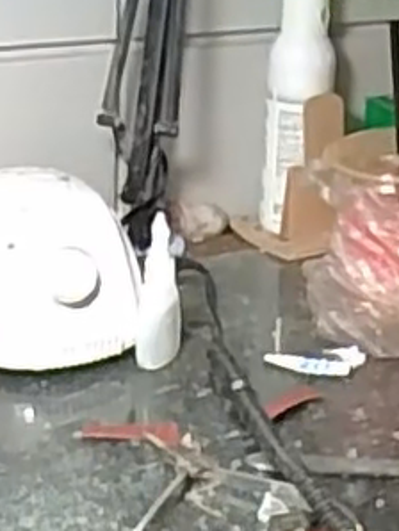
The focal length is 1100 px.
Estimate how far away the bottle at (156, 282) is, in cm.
63.1
